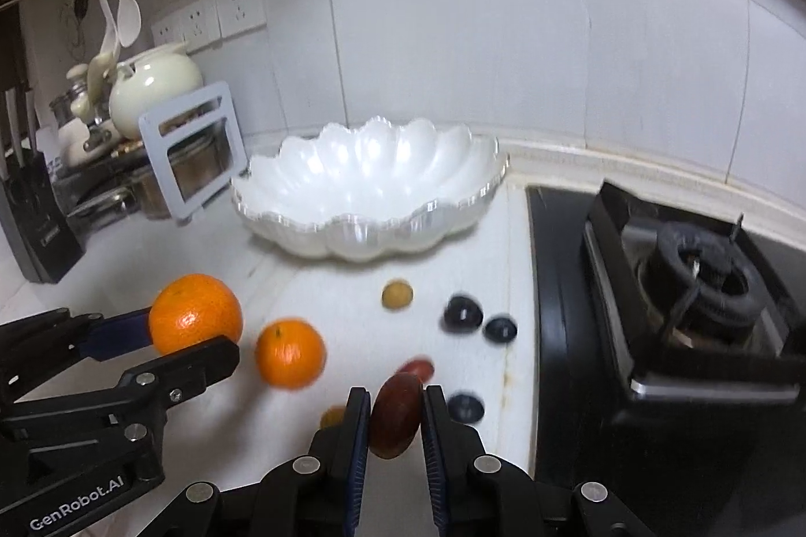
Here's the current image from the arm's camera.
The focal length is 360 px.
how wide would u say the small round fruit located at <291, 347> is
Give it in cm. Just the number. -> 4.4
